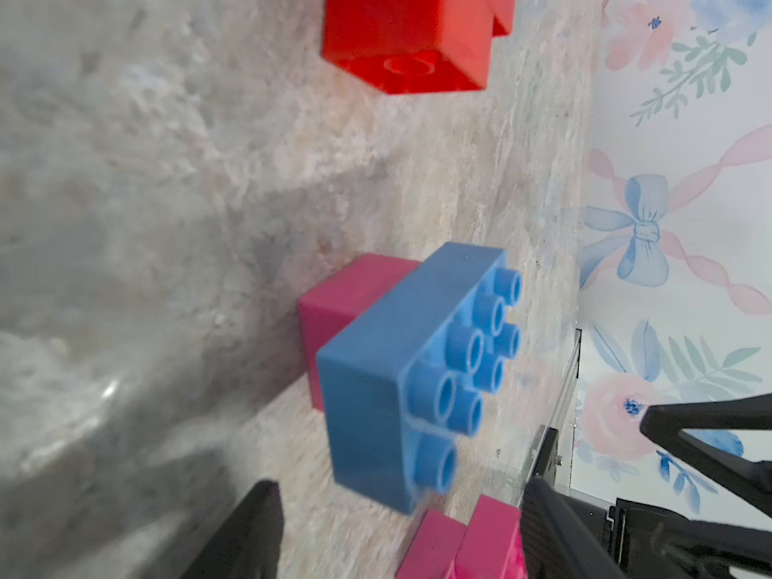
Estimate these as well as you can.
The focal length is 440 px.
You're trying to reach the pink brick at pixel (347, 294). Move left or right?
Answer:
Left
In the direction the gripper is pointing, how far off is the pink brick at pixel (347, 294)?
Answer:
2.4 cm
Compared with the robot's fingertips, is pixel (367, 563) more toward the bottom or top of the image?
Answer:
Bottom
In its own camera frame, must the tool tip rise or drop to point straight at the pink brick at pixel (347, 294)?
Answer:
Up
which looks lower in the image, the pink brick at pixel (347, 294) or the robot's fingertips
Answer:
The robot's fingertips
